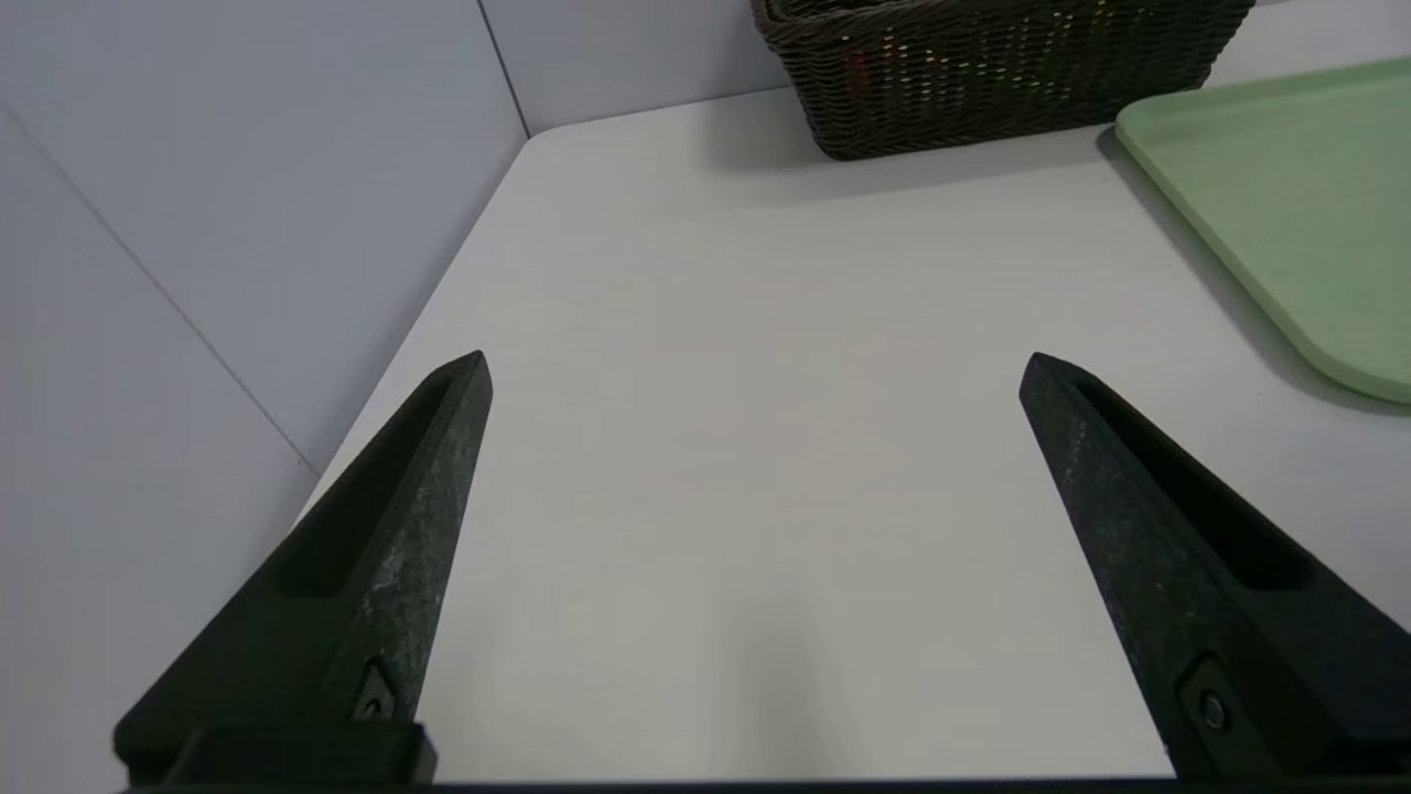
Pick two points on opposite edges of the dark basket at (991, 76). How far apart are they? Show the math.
Physical span ≈ 24.9 cm
Edge pixels: (790, 81), (1204, 81)
Span in the image = 1204 − 790 = 414 px
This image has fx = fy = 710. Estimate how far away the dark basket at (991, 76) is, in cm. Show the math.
Depth = focal length × physical span / span in the image = 710 × 24.9 / 414 = 42.7 cm
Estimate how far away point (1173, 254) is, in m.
0.331
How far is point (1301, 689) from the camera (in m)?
0.064
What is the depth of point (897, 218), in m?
0.405
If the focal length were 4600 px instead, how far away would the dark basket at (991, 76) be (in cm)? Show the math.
Depth = focal length × physical span / span in the image = 4600 × 24.9 / 414 = 276.7 cm
